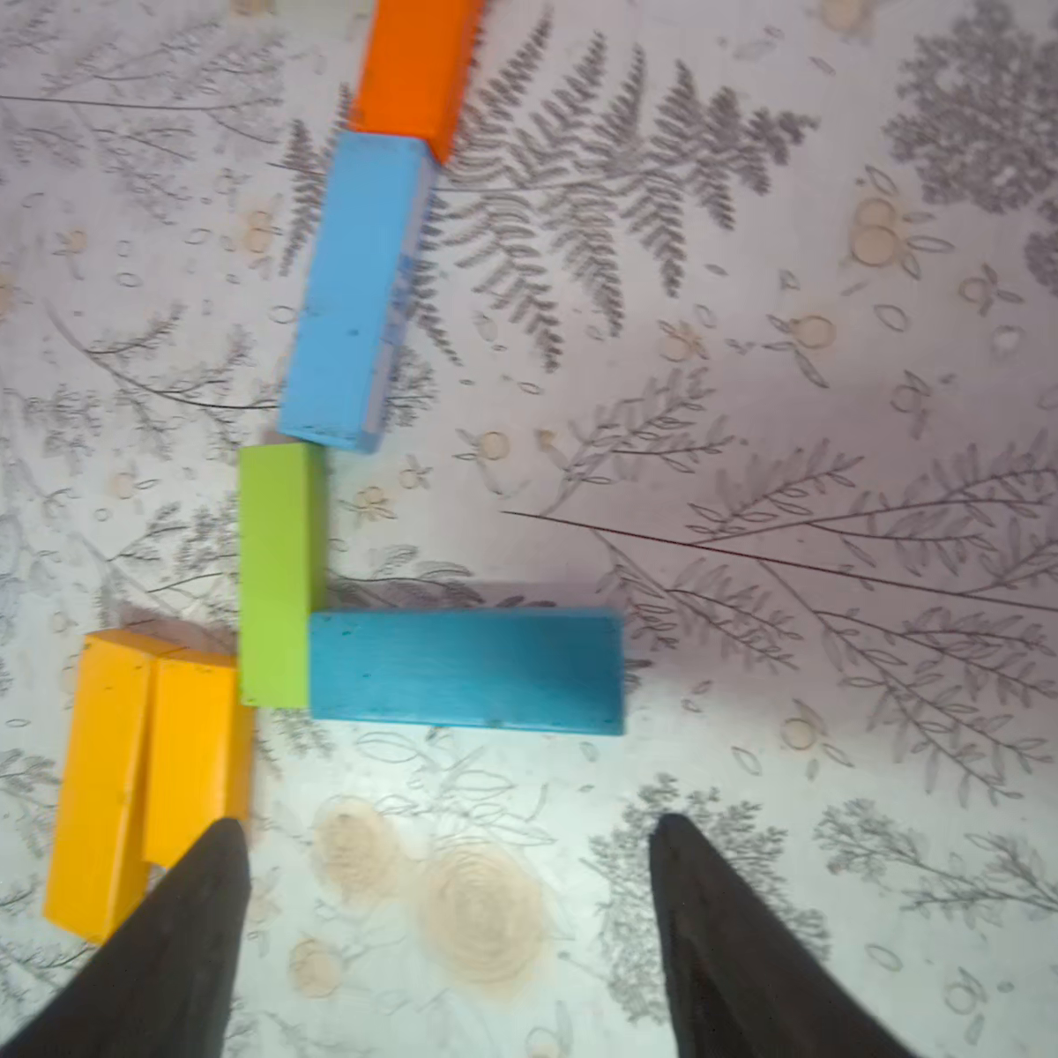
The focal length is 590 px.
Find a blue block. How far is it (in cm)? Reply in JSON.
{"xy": [528, 670], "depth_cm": 15.8}
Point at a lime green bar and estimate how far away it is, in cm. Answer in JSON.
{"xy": [281, 472], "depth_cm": 18.2}
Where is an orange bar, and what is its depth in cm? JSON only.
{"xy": [416, 90], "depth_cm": 17.3}
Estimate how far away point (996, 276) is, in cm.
14.5
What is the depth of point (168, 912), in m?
0.07
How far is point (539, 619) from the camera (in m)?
0.16
